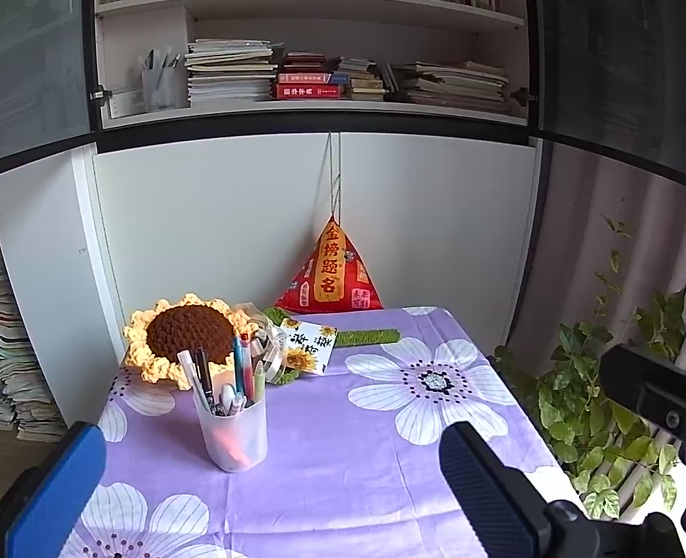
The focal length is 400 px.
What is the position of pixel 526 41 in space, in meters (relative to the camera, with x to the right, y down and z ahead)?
(0.485, -0.596, 0.805)

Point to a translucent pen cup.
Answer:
(235, 436)

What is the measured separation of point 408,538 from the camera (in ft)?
1.099

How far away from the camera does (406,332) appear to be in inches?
26.83

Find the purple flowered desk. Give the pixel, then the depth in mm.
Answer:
(341, 538), 334 mm

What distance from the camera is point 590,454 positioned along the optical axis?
0.636 m

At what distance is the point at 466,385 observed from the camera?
562mm

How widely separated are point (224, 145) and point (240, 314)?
1.197 feet

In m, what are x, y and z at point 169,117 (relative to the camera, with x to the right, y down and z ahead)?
(-0.339, -0.336, 0.714)

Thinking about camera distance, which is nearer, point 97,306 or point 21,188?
point 21,188

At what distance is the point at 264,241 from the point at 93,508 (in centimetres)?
63.9

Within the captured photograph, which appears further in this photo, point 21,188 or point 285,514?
point 21,188

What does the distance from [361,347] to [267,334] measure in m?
0.163

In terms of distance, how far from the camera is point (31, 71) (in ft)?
1.716

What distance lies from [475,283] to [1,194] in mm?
1157

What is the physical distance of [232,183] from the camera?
78.7 cm

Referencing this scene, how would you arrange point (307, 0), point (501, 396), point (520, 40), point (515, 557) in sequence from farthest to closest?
point (520, 40) > point (307, 0) > point (501, 396) > point (515, 557)

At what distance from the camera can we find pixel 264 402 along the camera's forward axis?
0.393 m

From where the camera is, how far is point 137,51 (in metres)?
0.688
